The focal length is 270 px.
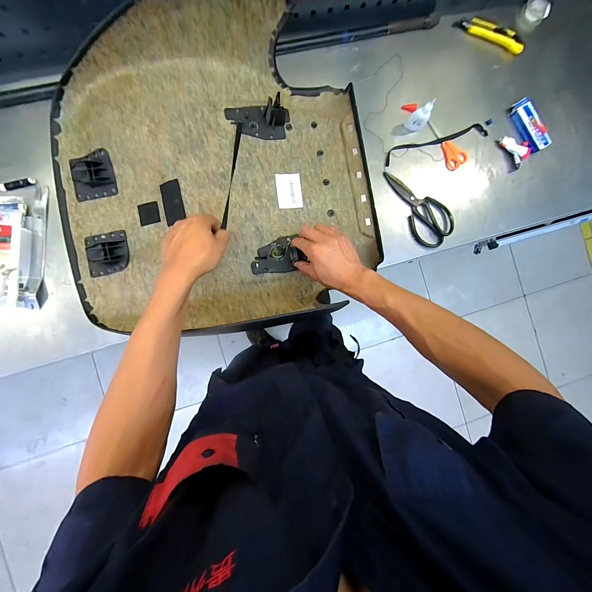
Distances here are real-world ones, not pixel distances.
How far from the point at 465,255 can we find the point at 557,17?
1.084 m

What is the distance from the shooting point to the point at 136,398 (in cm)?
28.2

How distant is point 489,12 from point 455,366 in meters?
0.868

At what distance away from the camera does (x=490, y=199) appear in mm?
624

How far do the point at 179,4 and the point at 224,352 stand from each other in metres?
1.218

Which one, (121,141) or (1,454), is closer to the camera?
(121,141)

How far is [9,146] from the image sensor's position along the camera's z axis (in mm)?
522

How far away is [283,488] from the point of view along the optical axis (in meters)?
0.228

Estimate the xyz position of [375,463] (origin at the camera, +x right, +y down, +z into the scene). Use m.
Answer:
(0.062, 0.130, 0.208)

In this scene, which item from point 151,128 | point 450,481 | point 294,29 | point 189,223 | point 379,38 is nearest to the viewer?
point 450,481

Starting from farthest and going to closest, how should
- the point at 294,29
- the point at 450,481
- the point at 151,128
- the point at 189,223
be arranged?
the point at 294,29 > the point at 151,128 > the point at 189,223 > the point at 450,481

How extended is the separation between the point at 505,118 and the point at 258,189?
0.619 m

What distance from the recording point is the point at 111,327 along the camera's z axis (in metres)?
0.464

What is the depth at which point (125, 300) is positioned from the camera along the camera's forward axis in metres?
0.480

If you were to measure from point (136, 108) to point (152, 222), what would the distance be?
7.60 inches

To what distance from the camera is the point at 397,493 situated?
18.5cm

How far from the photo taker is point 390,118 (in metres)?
0.603

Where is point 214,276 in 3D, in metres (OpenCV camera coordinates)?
(-0.150, -0.036, 0.492)

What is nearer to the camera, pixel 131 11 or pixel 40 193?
pixel 131 11

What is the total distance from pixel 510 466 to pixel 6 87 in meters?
0.899

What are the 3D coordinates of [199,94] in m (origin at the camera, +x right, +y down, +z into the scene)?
(-0.178, -0.370, 0.490)

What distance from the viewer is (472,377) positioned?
1.061 feet
